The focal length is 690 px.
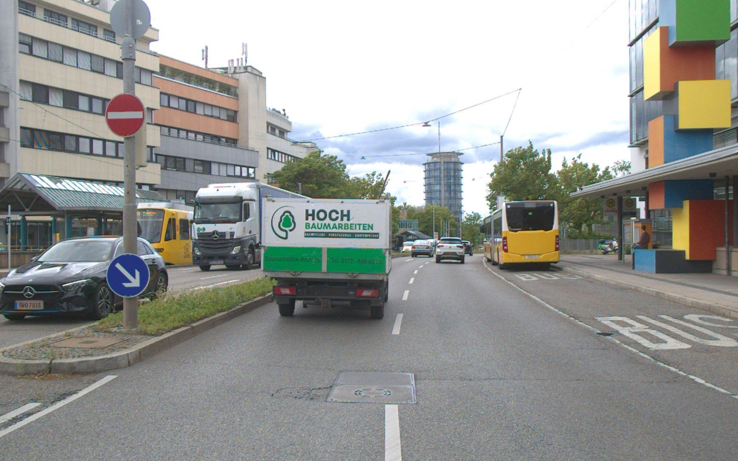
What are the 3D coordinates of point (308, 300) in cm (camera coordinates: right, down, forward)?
(-102, 113, 1164)

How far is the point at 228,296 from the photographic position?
45.1 ft

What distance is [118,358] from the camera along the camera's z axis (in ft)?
25.9

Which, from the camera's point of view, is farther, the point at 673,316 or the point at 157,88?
the point at 157,88

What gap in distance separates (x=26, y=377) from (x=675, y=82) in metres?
24.0

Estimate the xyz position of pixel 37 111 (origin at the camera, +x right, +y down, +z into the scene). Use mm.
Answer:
(-28929, -9900, 60206)

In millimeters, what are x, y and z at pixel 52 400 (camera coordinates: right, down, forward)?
(-2933, 1500, 6396)

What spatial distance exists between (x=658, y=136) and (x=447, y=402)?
22.3 meters

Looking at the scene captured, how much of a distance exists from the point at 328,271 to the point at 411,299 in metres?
6.23

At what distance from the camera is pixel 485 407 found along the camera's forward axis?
634 cm

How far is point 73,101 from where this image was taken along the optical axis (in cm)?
6419

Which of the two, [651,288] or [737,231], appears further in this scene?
[737,231]

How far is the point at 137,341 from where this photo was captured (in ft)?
29.1

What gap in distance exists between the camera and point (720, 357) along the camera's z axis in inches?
359

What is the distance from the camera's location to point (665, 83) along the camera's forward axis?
25.1 meters

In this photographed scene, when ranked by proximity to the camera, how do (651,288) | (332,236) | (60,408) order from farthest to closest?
(651,288), (332,236), (60,408)

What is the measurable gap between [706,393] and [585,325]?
5502 mm

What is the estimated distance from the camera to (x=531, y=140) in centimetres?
5030

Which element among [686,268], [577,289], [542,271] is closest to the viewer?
[577,289]

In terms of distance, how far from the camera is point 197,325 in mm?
10450

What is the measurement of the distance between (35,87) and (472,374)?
62305mm

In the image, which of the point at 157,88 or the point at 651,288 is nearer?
the point at 651,288

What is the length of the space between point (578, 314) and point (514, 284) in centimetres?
875
